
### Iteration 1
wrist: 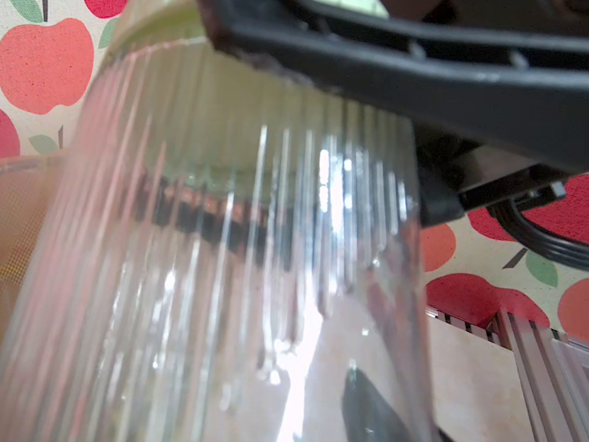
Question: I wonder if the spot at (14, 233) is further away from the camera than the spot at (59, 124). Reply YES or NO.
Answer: NO

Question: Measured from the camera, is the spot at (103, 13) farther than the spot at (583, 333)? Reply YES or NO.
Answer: NO

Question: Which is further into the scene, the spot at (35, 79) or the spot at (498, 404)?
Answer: the spot at (498, 404)

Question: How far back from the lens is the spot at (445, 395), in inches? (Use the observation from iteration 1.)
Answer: 22.3 inches


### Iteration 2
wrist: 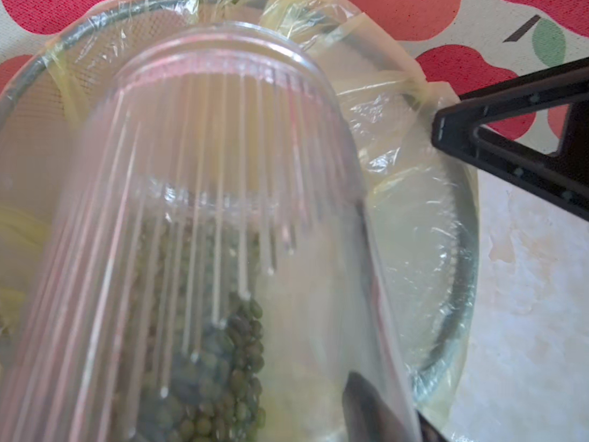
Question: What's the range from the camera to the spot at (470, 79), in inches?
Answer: 24.4 inches

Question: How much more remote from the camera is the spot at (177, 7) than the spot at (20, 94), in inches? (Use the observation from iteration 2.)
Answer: 1.9 inches

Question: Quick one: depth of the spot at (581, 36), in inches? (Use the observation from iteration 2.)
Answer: 20.2 inches

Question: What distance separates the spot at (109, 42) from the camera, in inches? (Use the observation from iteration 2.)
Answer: 7.4 inches

